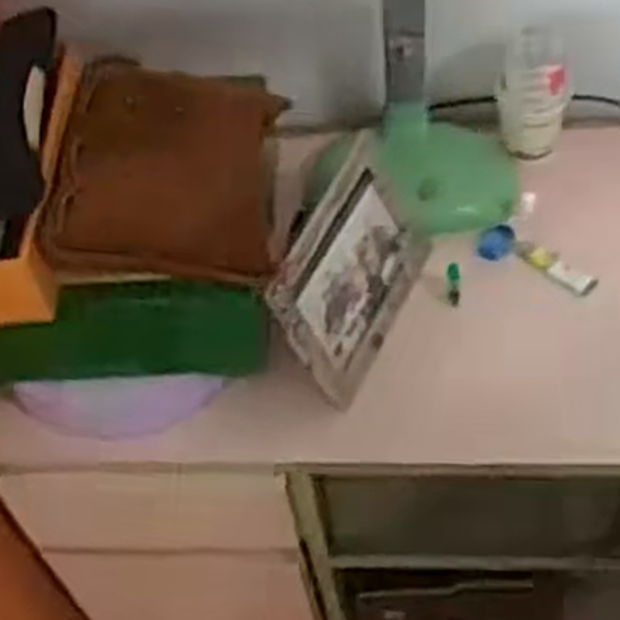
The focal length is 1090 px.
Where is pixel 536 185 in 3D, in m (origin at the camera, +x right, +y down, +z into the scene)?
(0.218, -0.120, 1.037)

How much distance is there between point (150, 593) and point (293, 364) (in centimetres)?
54.1

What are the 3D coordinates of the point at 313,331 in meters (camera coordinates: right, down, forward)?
(0.003, 0.017, 0.902)

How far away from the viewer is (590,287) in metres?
0.990

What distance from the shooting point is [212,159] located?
83.6 cm

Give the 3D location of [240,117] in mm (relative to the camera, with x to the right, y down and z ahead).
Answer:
(-53, -150, 845)

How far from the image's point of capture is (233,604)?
4.380 ft

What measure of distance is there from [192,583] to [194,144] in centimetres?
68.0

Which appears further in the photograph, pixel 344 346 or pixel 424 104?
pixel 424 104

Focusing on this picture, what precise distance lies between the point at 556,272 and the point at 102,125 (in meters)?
0.433

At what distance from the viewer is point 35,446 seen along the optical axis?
39.60 inches

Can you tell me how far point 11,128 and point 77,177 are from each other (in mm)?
73

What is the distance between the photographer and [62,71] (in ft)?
2.994

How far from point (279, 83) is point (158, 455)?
1.236 ft

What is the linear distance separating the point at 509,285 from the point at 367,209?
0.159 metres

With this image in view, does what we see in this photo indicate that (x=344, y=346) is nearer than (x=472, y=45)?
Yes

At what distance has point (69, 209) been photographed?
80.8 cm

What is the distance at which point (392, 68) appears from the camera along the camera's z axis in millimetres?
1031

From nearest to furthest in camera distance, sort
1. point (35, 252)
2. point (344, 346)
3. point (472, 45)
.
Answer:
1. point (35, 252)
2. point (344, 346)
3. point (472, 45)

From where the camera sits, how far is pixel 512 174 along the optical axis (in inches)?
40.85

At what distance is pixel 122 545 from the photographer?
4.330 feet

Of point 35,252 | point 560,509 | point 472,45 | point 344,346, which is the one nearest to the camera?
point 35,252
